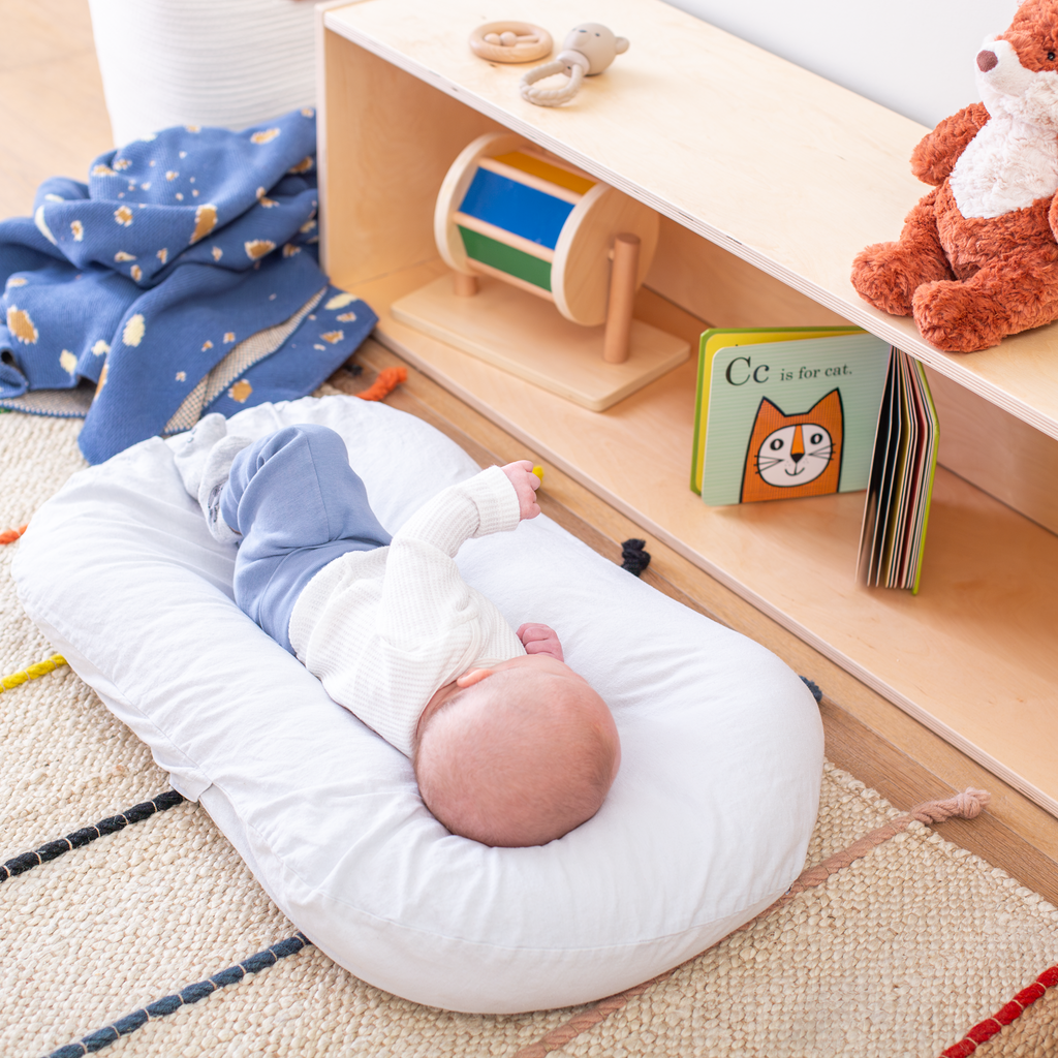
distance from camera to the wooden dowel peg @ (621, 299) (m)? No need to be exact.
It's about 1.64 m away.

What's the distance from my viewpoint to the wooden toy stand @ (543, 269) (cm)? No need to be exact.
Roughly 162 cm.

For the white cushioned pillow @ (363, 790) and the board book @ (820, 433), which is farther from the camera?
That's the board book.

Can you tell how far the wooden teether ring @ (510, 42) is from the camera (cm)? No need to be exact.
That's 155 cm.

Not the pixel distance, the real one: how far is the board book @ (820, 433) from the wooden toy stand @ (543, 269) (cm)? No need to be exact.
Straight line: 32 cm.

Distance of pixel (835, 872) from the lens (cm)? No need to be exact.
That's 127 cm.

